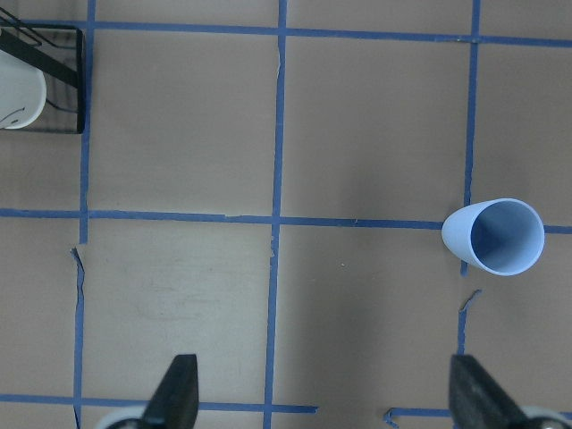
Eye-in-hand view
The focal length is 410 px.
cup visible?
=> Yes
